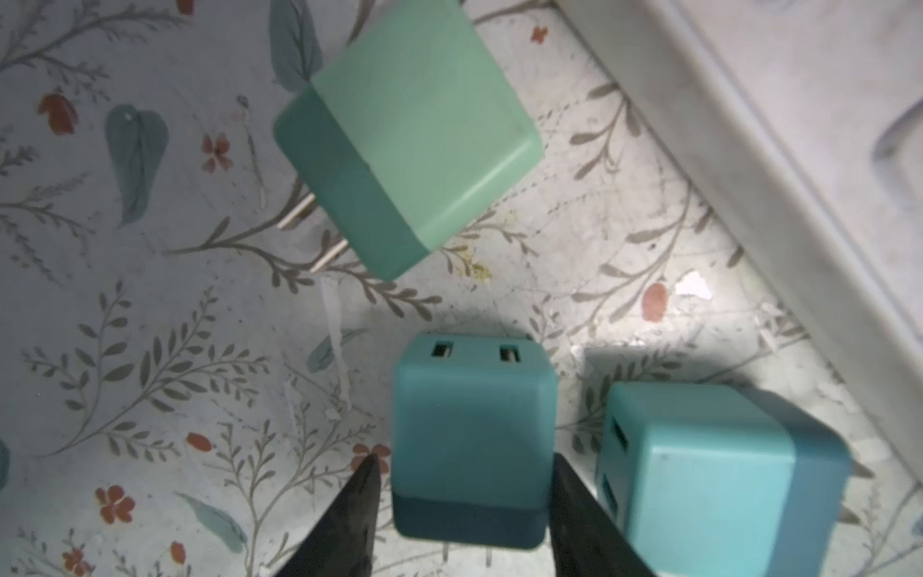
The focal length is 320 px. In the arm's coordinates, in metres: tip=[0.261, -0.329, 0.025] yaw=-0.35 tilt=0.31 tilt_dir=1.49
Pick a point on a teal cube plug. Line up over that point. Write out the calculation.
Teal cube plug: at (471, 439)
Where the gripper would land: (459, 475)
Error right in the picture ≈ 0.004 m
Error up in the picture ≈ 0.022 m
Picture right, in the arm's axes = (cos(yaw), sin(yaw)) = (cos(-0.35), sin(-0.35)) = (0.939, -0.343)
Picture up, in the arm's axes = (-sin(yaw), cos(yaw)) = (0.343, 0.939)
Move = error right · picture right + error up · picture up = 0.004 · (0.939, -0.343) + 0.022 · (0.343, 0.939) = (0.011, 0.019) m
New position = tip + move = (0.261, -0.329) + (0.011, 0.019) = (0.272, -0.310) m
Length of the move = √(0.011² + 0.019²) = 0.022 m
Already lined up (within 0.02 m)? 0.022 ≥ 0.02, so no
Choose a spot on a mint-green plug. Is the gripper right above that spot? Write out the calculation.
Mint-green plug: at (409, 149)
Where the gripper would land: (459, 475)
Error right in the picture ≈ -0.009 m
Error up in the picture ≈ 0.081 m
Picture right, in the arm's axes = (cos(yaw), sin(yaw)) = (cos(-0.35), sin(-0.35)) = (0.939, -0.343)
Picture up, in the arm's axes = (-sin(yaw), cos(yaw)) = (0.343, 0.939)
Move = error right · picture right + error up · picture up = -0.009 · (0.939, -0.343) + 0.081 · (0.343, 0.939) = (0.019, 0.079) m
New position = tip + move = (0.261, -0.329) + (0.019, 0.079) = (0.280, -0.250) m
Length of the move = √(0.019² + 0.079²) = 0.081 m
Lined up (within 0.02 m)? 0.081 ≥ 0.02, so no
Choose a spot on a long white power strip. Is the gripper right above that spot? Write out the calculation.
Long white power strip: at (749, 149)
Where the gripper would land: (459, 475)
Error right in the picture ≈ 0.054 m
Error up in the picture ≈ 0.079 m
Picture right, in the arm's axes = (cos(yaw), sin(yaw)) = (cos(-0.35), sin(-0.35)) = (0.939, -0.343)
Picture up, in the arm's axes = (-sin(yaw), cos(yaw)) = (0.343, 0.939)
Move = error right · picture right + error up · picture up = 0.054 · (0.939, -0.343) + 0.079 · (0.343, 0.939) = (0.078, 0.056) m
New position = tip + move = (0.261, -0.329) + (0.078, 0.056) = (0.339, -0.273) m
Length of the move = √(0.078² + 0.056²) = 0.096 m
Lined up (within 0.02 m)? 0.096 ≥ 0.02, so no
